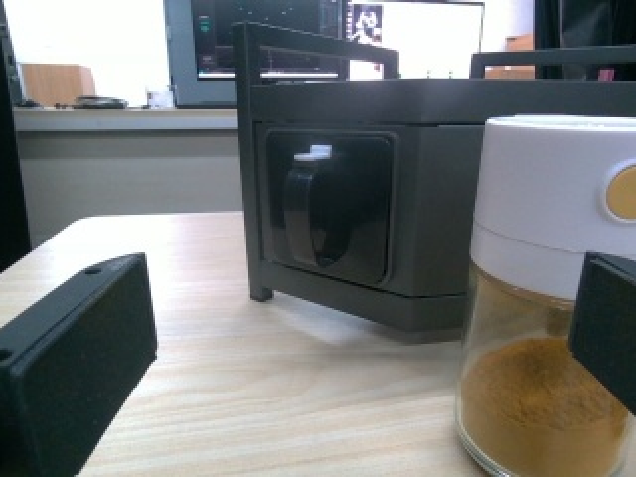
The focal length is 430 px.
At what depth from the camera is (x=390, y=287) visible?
226 millimetres

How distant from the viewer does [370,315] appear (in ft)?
0.787

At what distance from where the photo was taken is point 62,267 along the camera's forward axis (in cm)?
34.9

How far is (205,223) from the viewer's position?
0.482 m

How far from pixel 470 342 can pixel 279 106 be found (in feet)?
0.520

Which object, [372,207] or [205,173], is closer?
[372,207]

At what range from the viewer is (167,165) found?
1.547 metres

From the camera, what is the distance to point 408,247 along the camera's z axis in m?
0.214

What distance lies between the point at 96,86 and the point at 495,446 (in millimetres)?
3650

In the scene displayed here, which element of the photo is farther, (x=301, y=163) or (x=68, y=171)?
(x=68, y=171)

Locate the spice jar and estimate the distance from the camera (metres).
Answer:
[531, 317], 0.128 metres

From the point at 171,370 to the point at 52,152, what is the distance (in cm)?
150.5

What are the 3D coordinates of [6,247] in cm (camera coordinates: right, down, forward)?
(-90.1, 2.6, 124.2)

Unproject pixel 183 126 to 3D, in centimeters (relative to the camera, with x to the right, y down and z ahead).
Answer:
(-46.6, -39.1, 150.1)

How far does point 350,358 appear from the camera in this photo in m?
0.230

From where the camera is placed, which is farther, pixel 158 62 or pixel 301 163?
pixel 158 62

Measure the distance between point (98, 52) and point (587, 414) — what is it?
3649 millimetres

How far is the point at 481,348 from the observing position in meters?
0.144
